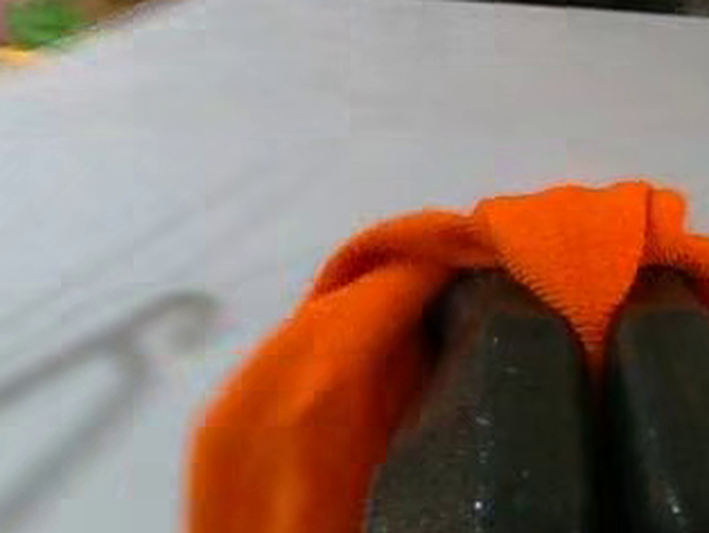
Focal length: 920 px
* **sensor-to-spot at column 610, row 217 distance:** 0.09 m.
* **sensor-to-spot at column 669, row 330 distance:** 0.07 m.
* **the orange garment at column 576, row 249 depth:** 0.08 m.
